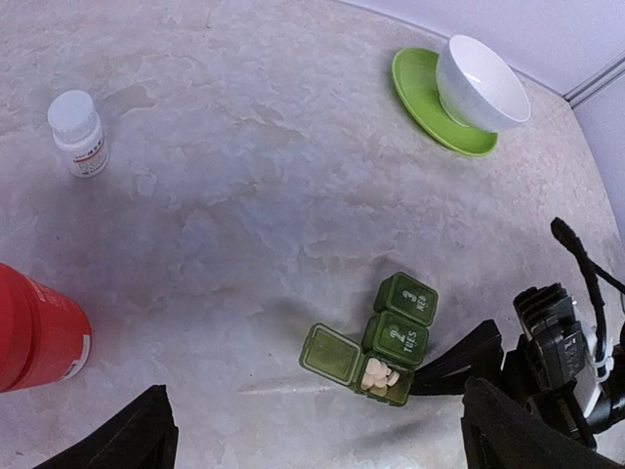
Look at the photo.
Operator: From where this photo was taken, how far away is the small white bottle seen at (78, 134) in mm? Answer in JSON.
Robot: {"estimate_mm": 159}
Operator: Depth of the red bottle seen at (33, 328) from the viewer in mm? Answer in JSON.
Robot: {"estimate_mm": 95}
Operator: Who's closer to the camera, the surface at (116, 433) or the surface at (142, 287)? Answer in JSON.
Robot: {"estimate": "surface at (116, 433)"}
Operator: How far does the camera sit from the surface at (598, 160) in mm? Answer in JSON.
Robot: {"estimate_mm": 578}
Operator: What's the distance from my viewpoint to the surface at (445, 340) in mm? Answer in JSON.
Robot: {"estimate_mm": 259}
Operator: Please tell me the depth of the surface at (29, 298) as seen from the camera. (in mm) Answer in JSON.
Robot: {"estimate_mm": 99}
